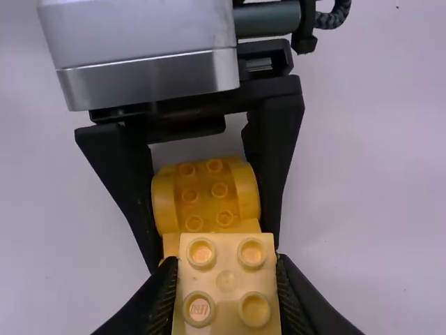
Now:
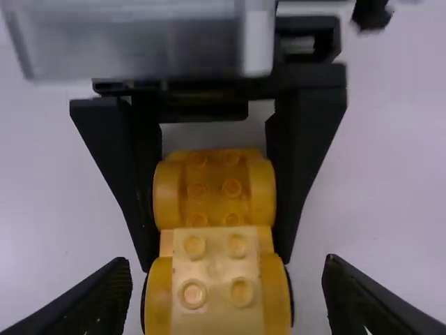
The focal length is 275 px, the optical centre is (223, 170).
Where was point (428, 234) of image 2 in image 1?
[374, 232]
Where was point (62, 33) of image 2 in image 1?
moved
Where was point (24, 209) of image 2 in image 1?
[4, 240]
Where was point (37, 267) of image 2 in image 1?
[18, 295]
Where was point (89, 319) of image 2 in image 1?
on the gripper
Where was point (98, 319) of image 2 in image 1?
on the gripper
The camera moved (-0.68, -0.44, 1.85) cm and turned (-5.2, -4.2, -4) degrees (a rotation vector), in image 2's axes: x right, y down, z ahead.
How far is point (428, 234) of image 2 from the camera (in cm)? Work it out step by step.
Match in image 1: (374, 232)
Lens distortion: small
Corrected for the turn = (374, 232) rotated by (5.2, 4.2, 4) degrees = (394, 220)
Parallax in x = 394 - 428 = -34 px
Pixels from centre = 394 - 223 = 171 px
Depth = (focal length * move right - pixels from centre * move ahead) / parallax = (275 * (-0.68) - 171 * 1.85) / (-34) = (-187 - 316.35) / (-34) = -503.35 / (-34) = 14.8 cm
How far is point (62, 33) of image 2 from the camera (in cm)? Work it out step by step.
Match in image 1: it moved, so can't triangulate
Estimated depth: about 6.2 cm
